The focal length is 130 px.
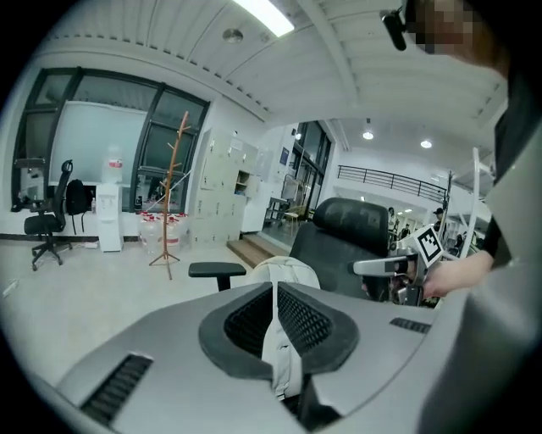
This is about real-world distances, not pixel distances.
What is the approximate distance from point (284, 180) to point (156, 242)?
133.78 inches

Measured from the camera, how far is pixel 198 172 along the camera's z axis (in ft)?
5.642

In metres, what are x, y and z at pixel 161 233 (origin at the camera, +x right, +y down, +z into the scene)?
(-1.487, 0.192, 1.397)

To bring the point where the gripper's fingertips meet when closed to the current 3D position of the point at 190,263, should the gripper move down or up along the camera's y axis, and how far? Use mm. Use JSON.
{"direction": "down", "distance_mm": 544}

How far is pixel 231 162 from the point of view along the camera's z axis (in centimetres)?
195.1

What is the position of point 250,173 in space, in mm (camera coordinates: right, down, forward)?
(-414, -851, 2286)

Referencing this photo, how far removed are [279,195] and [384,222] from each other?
3.480 m

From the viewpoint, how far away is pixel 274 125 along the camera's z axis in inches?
102.73

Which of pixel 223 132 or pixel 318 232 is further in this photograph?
pixel 223 132

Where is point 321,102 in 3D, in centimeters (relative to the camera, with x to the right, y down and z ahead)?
(86.7, -206.9, 173.6)

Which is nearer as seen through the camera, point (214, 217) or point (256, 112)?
point (214, 217)

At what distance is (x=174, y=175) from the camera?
78.72 inches

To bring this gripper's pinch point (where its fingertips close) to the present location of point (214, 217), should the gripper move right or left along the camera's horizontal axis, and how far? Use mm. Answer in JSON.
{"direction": "left", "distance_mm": 958}

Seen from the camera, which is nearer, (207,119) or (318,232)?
(318,232)

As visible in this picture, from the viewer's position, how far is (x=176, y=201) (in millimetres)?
2230

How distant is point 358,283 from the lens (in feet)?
1.415

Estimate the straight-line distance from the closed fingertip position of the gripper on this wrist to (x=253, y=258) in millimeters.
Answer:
1919

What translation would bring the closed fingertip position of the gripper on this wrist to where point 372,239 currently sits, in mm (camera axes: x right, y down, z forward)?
(384, 27, 319)

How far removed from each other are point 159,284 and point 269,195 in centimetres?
238.0

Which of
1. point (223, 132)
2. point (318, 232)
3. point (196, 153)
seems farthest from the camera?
point (196, 153)

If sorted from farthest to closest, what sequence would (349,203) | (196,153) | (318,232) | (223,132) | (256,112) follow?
1. (256,112)
2. (196,153)
3. (223,132)
4. (318,232)
5. (349,203)

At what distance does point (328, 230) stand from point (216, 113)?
269.4 cm

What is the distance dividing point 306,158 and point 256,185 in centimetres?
326.4

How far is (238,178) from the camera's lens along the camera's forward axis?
7.431 feet

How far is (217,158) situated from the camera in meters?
1.751

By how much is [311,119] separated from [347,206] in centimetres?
232.8

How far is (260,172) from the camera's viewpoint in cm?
266.6
